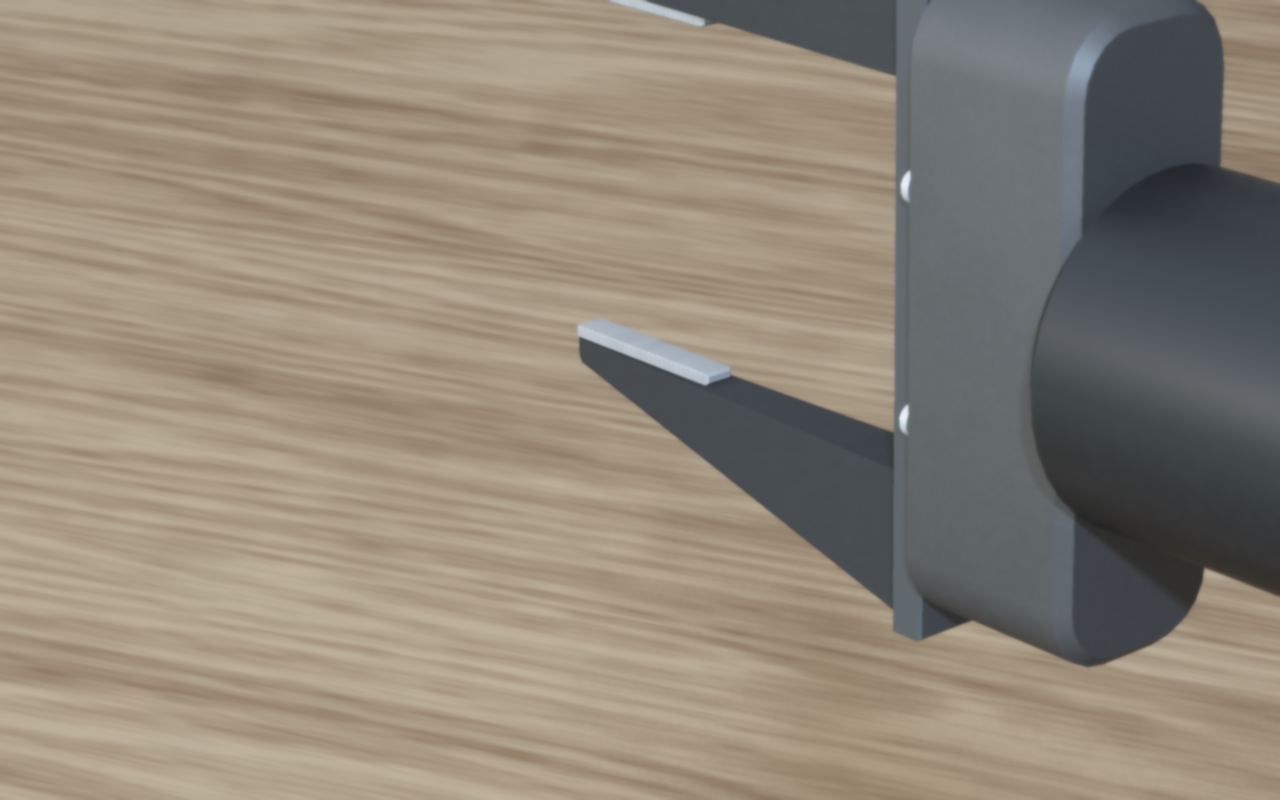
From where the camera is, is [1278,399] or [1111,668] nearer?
[1278,399]

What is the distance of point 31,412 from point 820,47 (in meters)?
1.46

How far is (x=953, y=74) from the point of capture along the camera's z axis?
486 mm

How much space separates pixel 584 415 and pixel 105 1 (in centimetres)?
48.5

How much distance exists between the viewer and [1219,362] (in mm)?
450

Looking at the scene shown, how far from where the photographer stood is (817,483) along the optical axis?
0.54m

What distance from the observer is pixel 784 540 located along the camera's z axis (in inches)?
71.32

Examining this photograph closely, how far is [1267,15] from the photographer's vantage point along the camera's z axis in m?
2.06

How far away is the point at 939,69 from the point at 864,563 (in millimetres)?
86

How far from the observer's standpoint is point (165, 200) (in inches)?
80.86

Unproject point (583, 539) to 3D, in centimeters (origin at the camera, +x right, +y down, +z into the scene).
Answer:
(-2.8, 6.9, 182.8)

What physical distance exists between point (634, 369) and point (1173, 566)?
0.344 ft

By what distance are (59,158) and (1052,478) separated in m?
1.66

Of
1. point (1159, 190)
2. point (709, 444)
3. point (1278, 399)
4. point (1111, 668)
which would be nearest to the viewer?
point (1278, 399)

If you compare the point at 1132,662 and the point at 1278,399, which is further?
the point at 1132,662

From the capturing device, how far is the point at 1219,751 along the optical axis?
168.5cm

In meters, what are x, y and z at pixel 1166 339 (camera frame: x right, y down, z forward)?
(0.065, -0.008, 0.457)

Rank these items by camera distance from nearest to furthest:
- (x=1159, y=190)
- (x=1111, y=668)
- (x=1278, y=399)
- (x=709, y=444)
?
1. (x=1278, y=399)
2. (x=1159, y=190)
3. (x=709, y=444)
4. (x=1111, y=668)

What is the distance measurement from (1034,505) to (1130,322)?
1.61 inches

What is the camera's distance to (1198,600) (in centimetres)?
175.2

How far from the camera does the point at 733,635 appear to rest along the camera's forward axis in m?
1.77

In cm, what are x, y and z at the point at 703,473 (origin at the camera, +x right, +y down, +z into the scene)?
(3.2, 3.7, 185.1)

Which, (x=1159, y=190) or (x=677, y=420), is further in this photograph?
(x=677, y=420)
